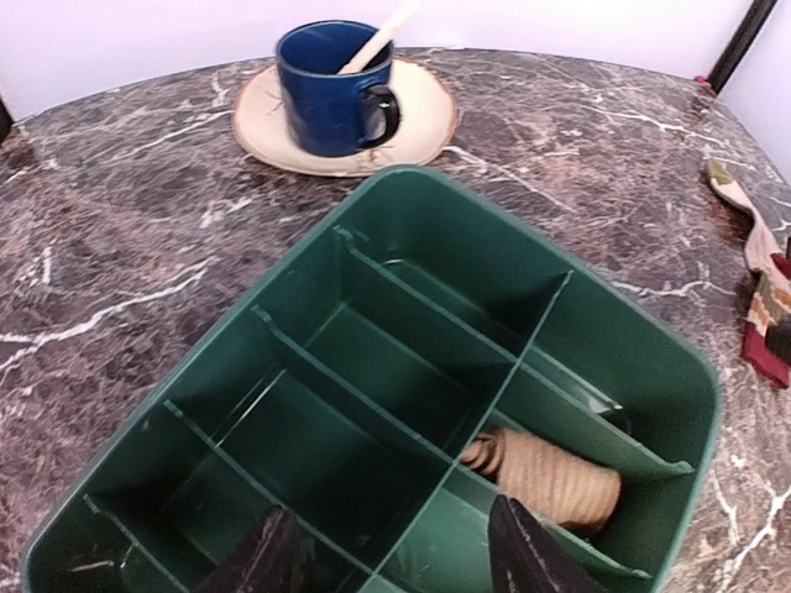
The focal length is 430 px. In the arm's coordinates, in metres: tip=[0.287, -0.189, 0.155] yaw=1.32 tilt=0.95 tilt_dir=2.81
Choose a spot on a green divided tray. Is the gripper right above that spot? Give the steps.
Green divided tray: pixel (422, 321)
Where the gripper would land: (362, 521)
Offset right in the image ≈ 0.029 m
Offset up in the image ≈ 0.104 m
Image right, in the arm's axes = (cos(yaw), sin(yaw)) = (cos(1.32), sin(1.32)) = (0.248, 0.969)
Image up, in the arm's axes = (-sin(yaw), cos(yaw)) = (-0.969, 0.248)
Move = offset right * image right + offset up * image up = 0.029 * (0.248, 0.969) + 0.104 * (-0.969, 0.248) = (-0.094, 0.054) m
Goal = tip + move = (0.287, -0.189) + (-0.094, 0.054) = (0.193, -0.135) m
Distance to move = sqrt((-0.094)^2 + 0.054^2) = 0.108 m
Lined up (within 0.02 m)? 0.108 >= 0.02, so no
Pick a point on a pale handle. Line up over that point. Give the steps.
Pale handle: pixel (391, 27)
Where the gripper would land: (362, 521)
Offset right in the image ≈ 0.009 m
Offset up in the image ≈ 0.317 m
Image right, in the arm's axes = (cos(yaw), sin(yaw)) = (cos(1.32), sin(1.32)) = (0.248, 0.969)
Image up, in the arm's axes = (-sin(yaw), cos(yaw)) = (-0.969, 0.248)
Move = offset right * image right + offset up * image up = 0.009 * (0.248, 0.969) + 0.317 * (-0.969, 0.248) = (-0.305, 0.087) m
Goal = tip + move = (0.287, -0.189) + (-0.305, 0.087) = (-0.018, -0.102) m
Distance to move = sqrt((-0.305)^2 + 0.087^2) = 0.317 m
Lined up already (within 0.02 m)? 0.317 >= 0.02, so no
